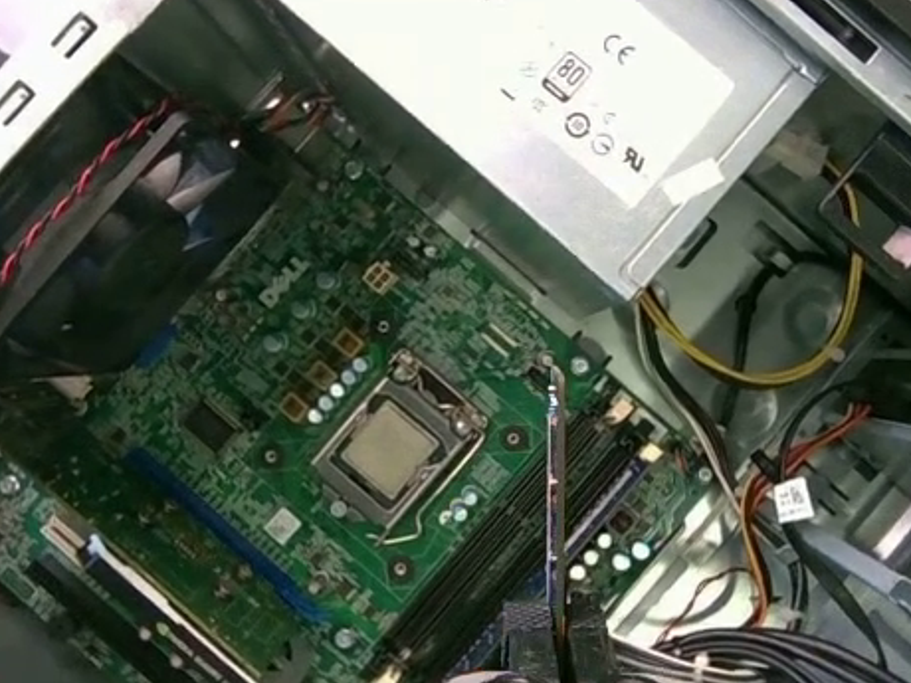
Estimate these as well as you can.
Q: To check whether a tray fits between them, you run a ruler from the blue strip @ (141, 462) toward the square processor socket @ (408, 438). Which way in the picture does it point, left or right?
A: right
Q: In a mirror-image copy of the picture, is the square processor socket farther right than the blue strip?
A: no
